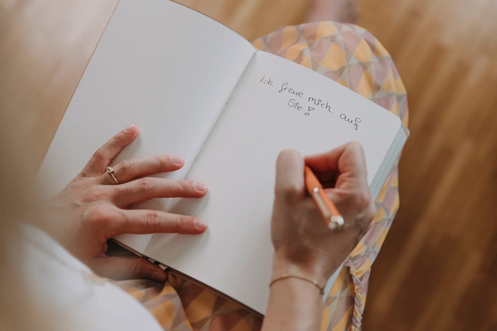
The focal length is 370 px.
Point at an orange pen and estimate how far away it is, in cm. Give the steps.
Pixel: (323, 201)
Edges: (304, 168), (340, 230)
Size in pixels = sqrt((340 - 304)^2 + (230 - 168)^2) = 72 px
True size ≈ 5.4 cm
Depth = focal length * true size / size in pixels = 370 * 5.4 / 72 = 27.8 cm
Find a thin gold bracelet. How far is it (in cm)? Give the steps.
Pixel: (300, 278)
Edges: (273, 279), (324, 287)
Size in pixels = sqrt((324 - 273)^2 + (287 - 279)^2) = 52 px
True size ≈ 4.2 cm
Depth = focal length * true size / size in pixels = 370 * 4.2 / 52 = 29.9 cm
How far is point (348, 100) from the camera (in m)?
0.39
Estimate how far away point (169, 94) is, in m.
0.39
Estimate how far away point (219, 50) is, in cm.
39.0
